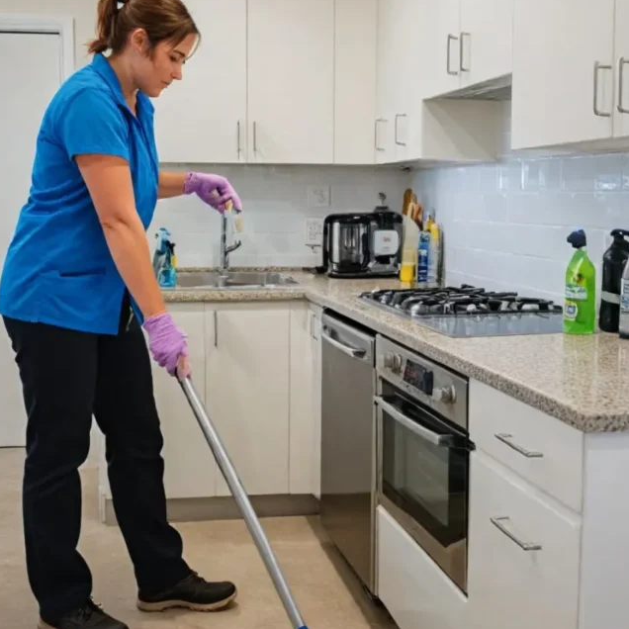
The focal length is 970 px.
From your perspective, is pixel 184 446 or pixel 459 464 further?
pixel 184 446

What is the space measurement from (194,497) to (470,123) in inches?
62.8

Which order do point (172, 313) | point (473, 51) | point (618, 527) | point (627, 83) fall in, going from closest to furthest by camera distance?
point (618, 527)
point (627, 83)
point (473, 51)
point (172, 313)

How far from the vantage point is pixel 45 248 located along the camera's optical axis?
7.51ft

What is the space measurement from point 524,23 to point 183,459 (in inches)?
75.0

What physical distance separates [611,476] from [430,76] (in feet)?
5.93

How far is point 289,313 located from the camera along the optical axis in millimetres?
3357

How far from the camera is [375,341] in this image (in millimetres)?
2493

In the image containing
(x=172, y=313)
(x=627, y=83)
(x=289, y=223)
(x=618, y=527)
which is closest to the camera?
(x=618, y=527)

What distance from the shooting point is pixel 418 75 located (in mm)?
3094

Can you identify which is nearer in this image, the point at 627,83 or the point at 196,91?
the point at 627,83

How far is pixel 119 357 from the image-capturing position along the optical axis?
251 centimetres

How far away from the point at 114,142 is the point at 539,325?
1080 millimetres

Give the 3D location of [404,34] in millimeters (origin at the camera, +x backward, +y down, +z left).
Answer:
(-3280, -957, -305)

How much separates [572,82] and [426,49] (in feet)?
3.68

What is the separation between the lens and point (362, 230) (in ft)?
12.4

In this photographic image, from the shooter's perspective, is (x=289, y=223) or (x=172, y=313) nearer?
(x=172, y=313)

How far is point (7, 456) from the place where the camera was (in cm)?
429

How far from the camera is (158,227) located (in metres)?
3.94

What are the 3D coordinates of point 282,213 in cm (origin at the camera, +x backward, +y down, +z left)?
(-404, -42, 13)

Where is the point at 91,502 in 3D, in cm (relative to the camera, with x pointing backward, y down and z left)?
(-364, 70, 83)

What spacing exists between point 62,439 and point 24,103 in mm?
2349

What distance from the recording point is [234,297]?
331 cm
